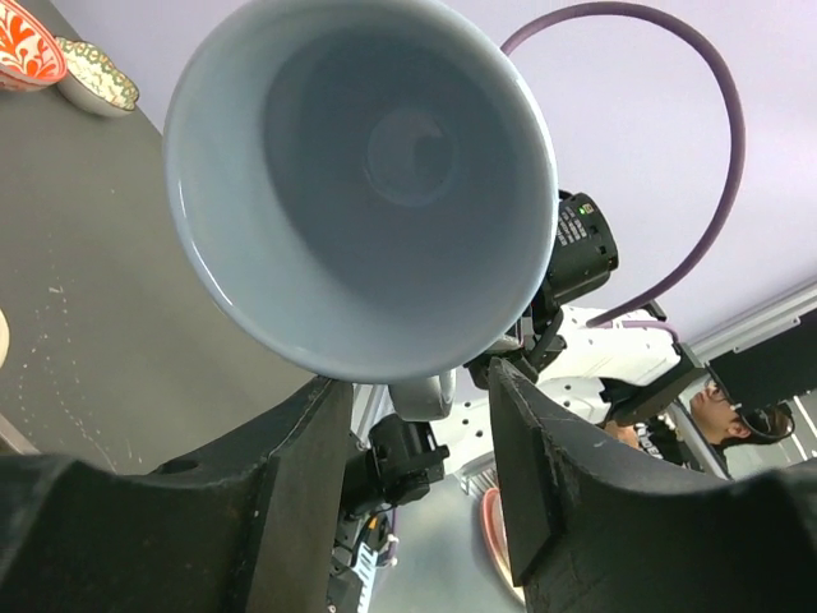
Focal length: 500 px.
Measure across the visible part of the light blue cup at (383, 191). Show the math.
Physical span: about 7.7 cm
Edge pixels: (169, 191), (555, 191)
Apparent span = 555 - 169 = 386 px
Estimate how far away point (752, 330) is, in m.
0.78
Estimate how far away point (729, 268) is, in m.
0.75
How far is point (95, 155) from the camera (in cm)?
55.9
